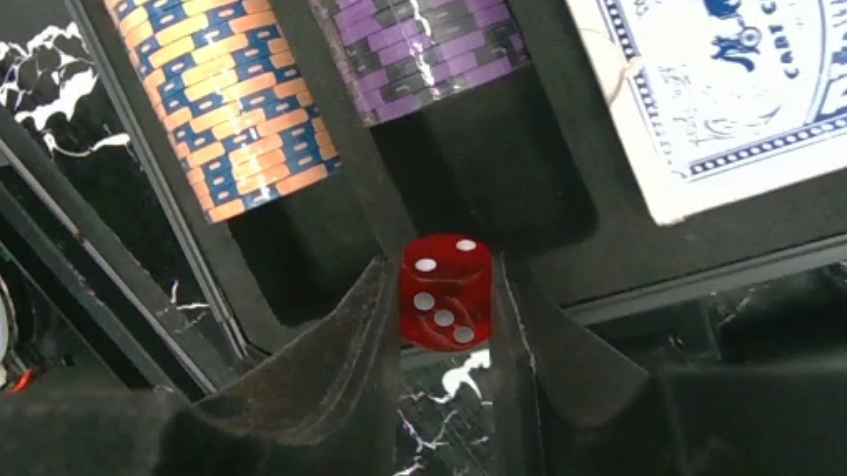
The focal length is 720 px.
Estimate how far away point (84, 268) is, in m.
0.292
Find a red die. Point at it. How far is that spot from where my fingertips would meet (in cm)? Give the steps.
Where the fingertips would meet: pixel (418, 259), depth: about 14.9 cm
Red die: pixel (443, 275), depth: about 14.1 cm
Forward = object depth - fingertip depth = 14.1 - 14.9 = -0.8 cm
Right of the fingertips: about 0.5 cm
Down from the fingertips: about 0.2 cm
Straight-line distance = sqrt(forward^2 + right^2 + down^2) = sqrt((-0.8)^2 + 0.5^2 + 0.2^2) = 1.0 cm
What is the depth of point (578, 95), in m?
0.144
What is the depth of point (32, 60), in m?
0.264
